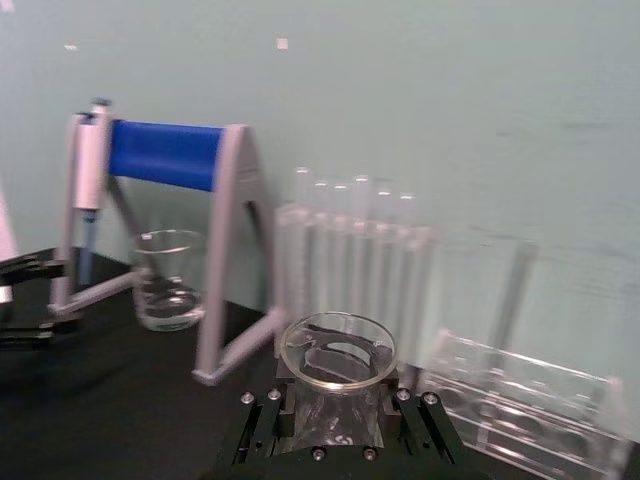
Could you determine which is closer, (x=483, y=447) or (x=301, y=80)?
(x=483, y=447)

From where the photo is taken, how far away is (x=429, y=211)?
0.411 meters

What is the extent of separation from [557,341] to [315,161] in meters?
0.317

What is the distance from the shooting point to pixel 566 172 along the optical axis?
0.338 m

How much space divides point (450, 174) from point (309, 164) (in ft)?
0.541

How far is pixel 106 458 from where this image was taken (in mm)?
340

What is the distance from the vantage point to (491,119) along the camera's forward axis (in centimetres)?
35.6

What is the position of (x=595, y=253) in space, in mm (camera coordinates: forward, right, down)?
(345, 245, 12)

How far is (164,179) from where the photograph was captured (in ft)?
1.498

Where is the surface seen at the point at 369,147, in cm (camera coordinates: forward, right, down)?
(42.5, 5.6, -10.0)

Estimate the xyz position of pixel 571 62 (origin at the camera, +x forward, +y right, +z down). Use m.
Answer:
(0.315, 0.205, -0.144)

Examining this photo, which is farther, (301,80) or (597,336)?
(301,80)

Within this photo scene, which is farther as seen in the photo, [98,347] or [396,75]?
[98,347]

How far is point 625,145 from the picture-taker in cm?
31.2

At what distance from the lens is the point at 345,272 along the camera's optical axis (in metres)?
0.475

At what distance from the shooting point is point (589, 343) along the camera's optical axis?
0.369m

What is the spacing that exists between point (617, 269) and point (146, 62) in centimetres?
62.1

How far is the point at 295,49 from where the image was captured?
17.22 inches

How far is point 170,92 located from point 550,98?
471mm

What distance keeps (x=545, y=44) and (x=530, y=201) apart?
13.2 cm

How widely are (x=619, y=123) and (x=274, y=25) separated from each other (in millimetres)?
351
